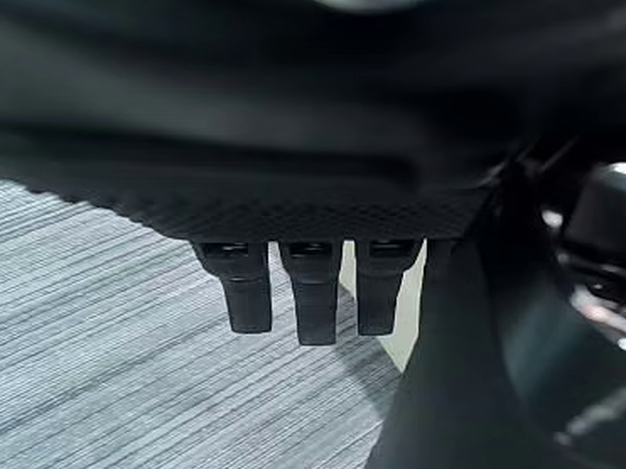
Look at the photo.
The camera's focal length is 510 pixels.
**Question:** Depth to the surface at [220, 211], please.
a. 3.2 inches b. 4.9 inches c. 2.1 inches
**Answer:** a

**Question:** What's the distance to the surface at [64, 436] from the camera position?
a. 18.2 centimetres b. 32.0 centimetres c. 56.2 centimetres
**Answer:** c

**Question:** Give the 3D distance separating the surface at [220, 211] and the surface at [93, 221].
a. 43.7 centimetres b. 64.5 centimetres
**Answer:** b

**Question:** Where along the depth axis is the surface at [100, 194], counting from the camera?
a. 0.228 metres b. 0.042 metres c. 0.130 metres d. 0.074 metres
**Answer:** d

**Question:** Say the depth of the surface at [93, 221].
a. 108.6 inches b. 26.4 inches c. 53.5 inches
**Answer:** b

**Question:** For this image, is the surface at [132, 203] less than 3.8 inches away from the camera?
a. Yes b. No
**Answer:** a

